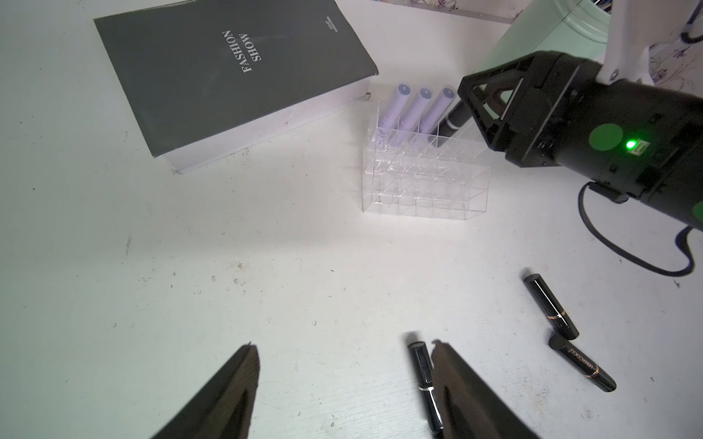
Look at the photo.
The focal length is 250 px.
Input: what's the forward distance to the organizer located at (426, 198) from the fingertips along the gripper's axis
[centimeters] Tell me briefly.
Output: 23.8 cm forward.
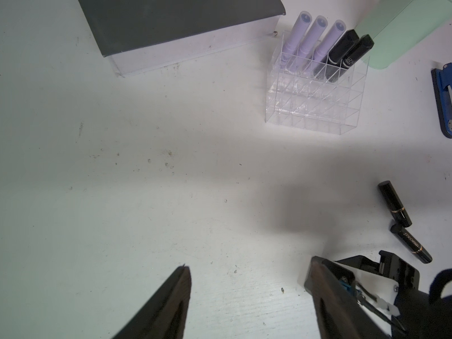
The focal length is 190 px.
Input: what's the forward distance to the mint cup located at (401, 32) from the fingertips along the gripper's axis
[centimeters] Tell me briefly.
Output: 32.7 cm forward.
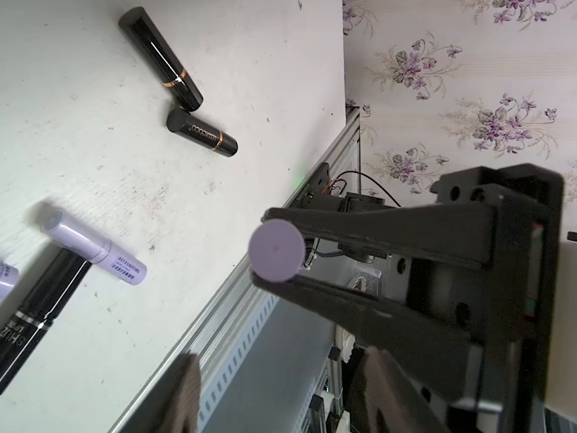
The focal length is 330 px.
Input: what's the forward distance to the lilac tube located at (276, 249) from the fingertips along the gripper's axis
[centimeters] Tell me briefly.
Output: 1.6 cm forward.
